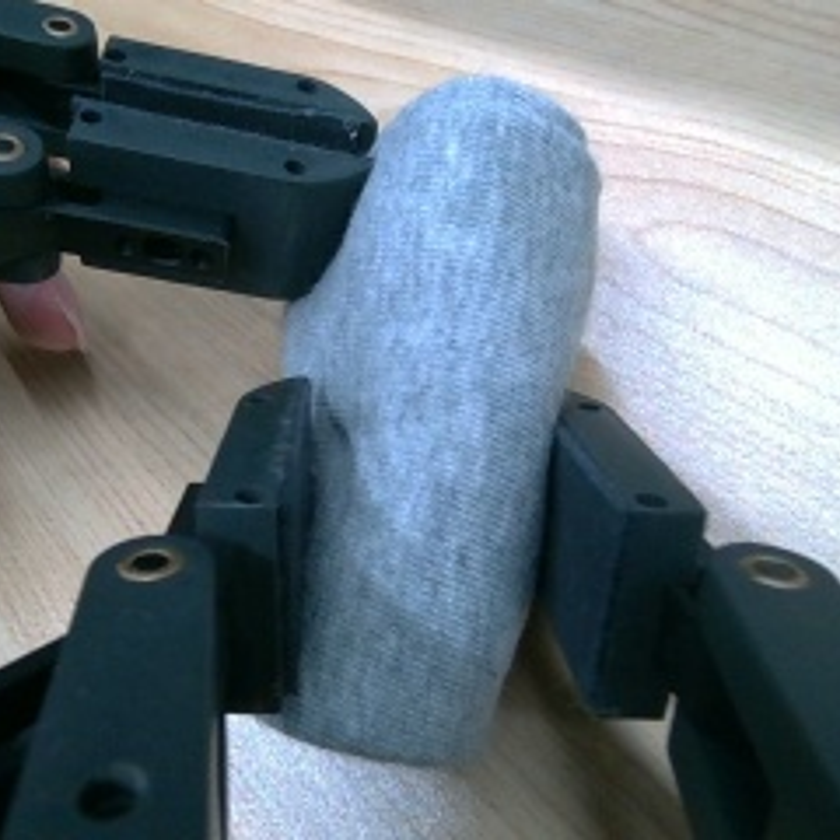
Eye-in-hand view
Estimate the physical length of the grey sock at pixel [432, 334] from the picture.
Answer:
Estimated 7.3 centimeters.
How wide is the grey sock at pixel [432, 334] where the fingers would close on it?
Answer:
2.7 centimeters or so.
